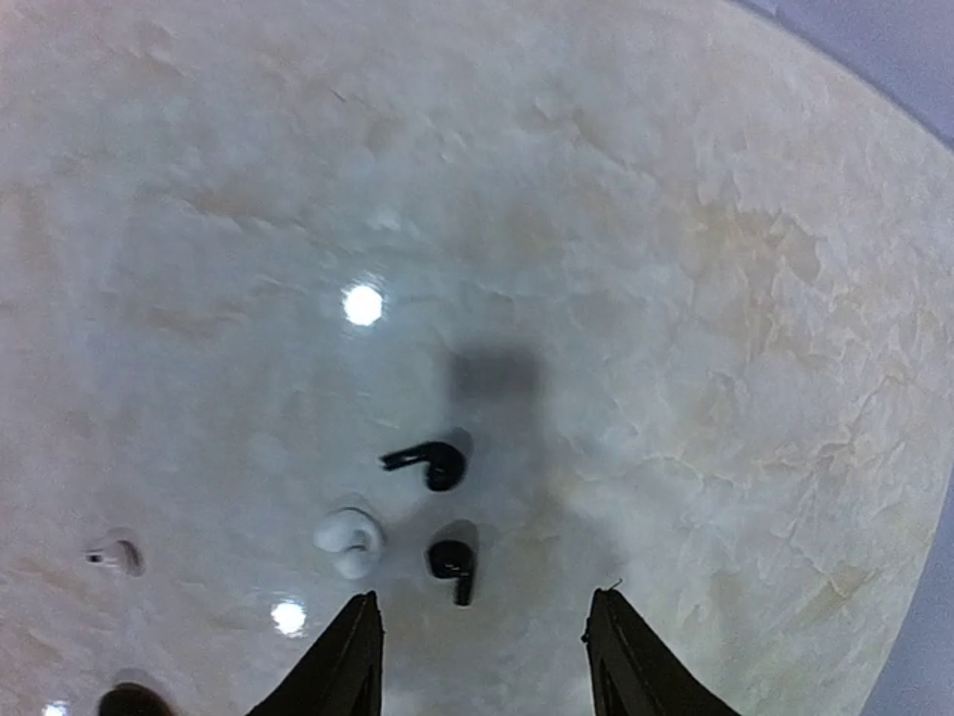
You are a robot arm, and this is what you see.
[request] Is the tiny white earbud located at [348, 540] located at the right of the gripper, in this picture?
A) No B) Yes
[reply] A) No
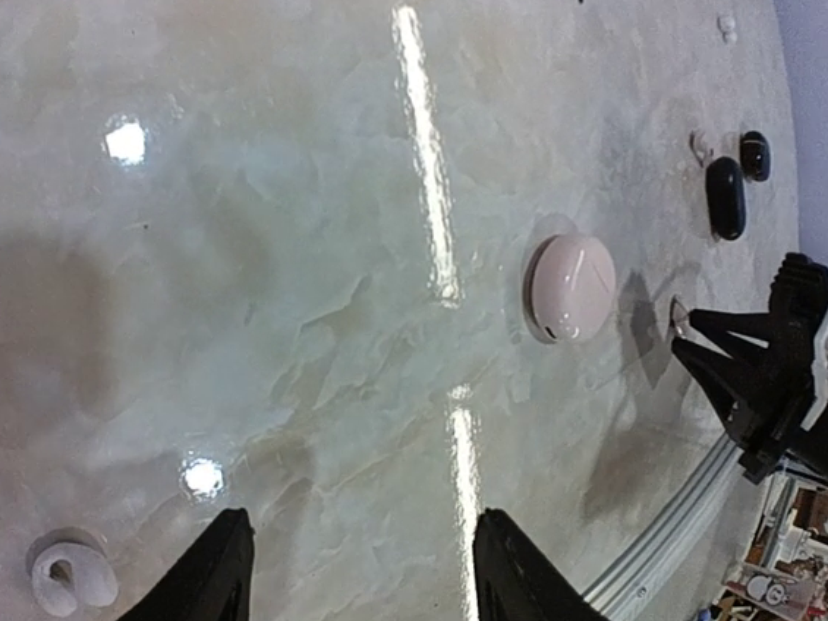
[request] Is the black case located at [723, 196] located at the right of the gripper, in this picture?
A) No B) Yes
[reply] B) Yes
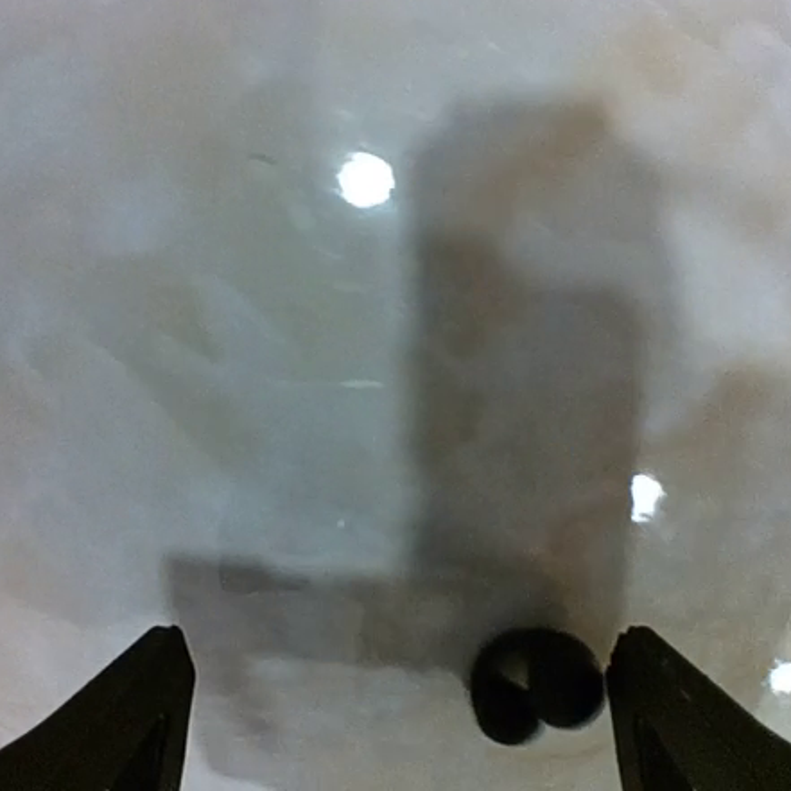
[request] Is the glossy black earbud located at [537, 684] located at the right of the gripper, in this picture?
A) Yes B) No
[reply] A) Yes
